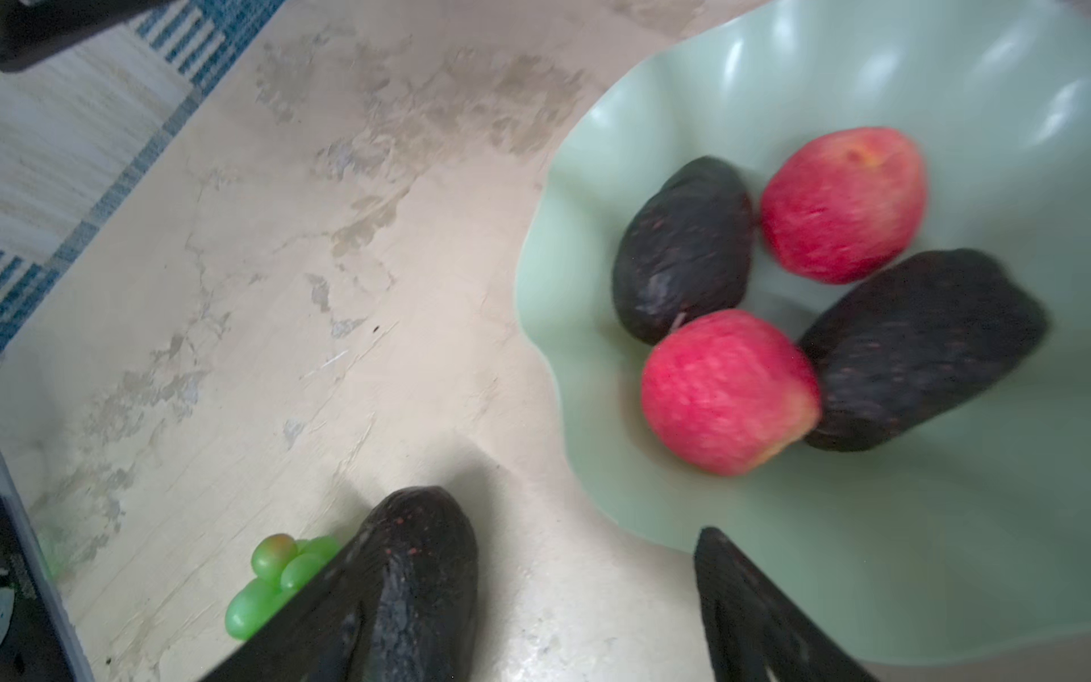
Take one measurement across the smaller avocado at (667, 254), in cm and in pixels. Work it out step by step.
Actual size ≈ 6.7 cm
Edges: (611, 281), (754, 214)
Size in pixels = √((754 − 611)² + (281 − 214)²) = 158 px
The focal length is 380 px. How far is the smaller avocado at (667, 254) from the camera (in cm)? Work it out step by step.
Depth = focal length × actual size / size in pixels = 380 × 6.7 / 158 = 16.1 cm
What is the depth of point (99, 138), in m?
0.43
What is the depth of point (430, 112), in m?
0.32
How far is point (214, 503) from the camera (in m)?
0.25
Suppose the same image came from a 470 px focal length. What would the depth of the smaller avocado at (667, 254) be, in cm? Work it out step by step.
Depth = focal length × actual size / size in pixels = 470 × 6.7 / 158 = 19.9 cm
